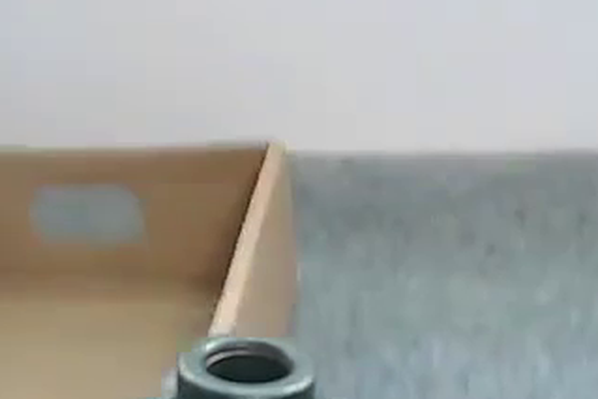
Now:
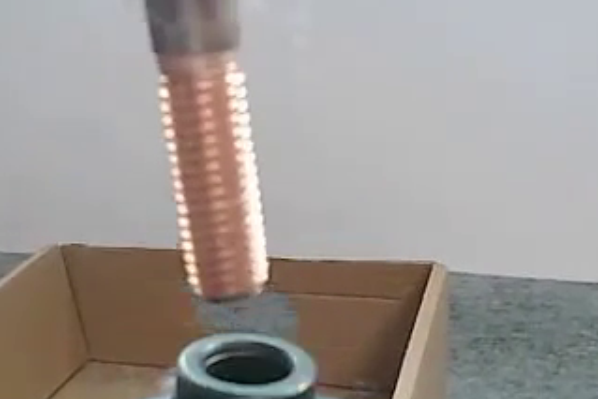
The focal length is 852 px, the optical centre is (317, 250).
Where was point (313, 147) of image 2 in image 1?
[147, 31]
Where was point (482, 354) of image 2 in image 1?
[332, 236]
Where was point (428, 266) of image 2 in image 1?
[264, 146]
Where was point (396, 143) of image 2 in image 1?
[234, 22]
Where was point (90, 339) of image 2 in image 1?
out of view
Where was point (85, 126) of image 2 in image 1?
out of view
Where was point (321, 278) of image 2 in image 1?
[160, 173]
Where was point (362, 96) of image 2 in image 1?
out of view
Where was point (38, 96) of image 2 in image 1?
out of view
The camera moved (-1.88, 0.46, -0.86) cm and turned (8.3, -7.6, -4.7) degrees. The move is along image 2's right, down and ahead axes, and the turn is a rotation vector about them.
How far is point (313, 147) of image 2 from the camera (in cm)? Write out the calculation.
Match in image 1: (147, 31)
Lens distortion: small
Corrected for the turn = (147, 31) rotated by (-8.3, 7.6, 4.7) degrees = (278, 153)
Disparity in x = 278 - 313 = -35 px
Pixels from centre = 278 - 317 = -39 px
Depth = (focal length * move right - pixels from centre * move ahead) / disparity = (852 * (-1.88) - (-39) * (-0.86)) / (-35) = (-1601.76 - 33.54) / (-35) = -1635.3 / (-35) = 46.7 cm
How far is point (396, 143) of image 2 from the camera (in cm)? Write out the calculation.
Match in image 1: (234, 22)
Lens distortion: small
Corrected for the turn = (234, 22) rotated by (-8.3, 7.6, 4.7) degrees = (361, 149)
Disparity in x = 361 - 396 = -35 px
Pixels from centre = 361 - 317 = 44 px
Depth = (focal length * move right - pixels from centre * move ahead) / disparity = (852 * (-1.88) - 44 * (-0.86)) / (-35) = (-1601.76 - (-37.84)) / (-35) = -1563.92 / (-35) = 44.7 cm
